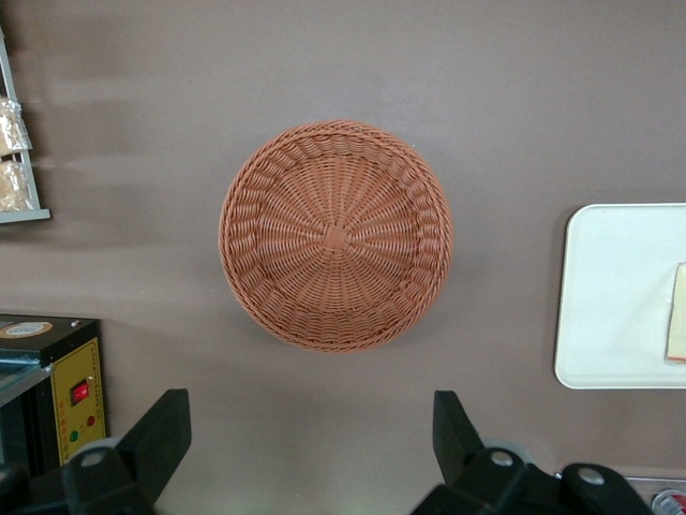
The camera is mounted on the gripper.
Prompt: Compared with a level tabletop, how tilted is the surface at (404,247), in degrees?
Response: About 2°

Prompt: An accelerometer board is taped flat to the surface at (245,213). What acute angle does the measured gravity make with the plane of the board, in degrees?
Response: About 34°

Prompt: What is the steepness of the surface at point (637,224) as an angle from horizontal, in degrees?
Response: About 1°

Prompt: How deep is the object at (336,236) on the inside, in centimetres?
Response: About 4.5 cm

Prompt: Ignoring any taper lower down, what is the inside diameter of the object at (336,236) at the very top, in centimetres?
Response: About 27.1 cm

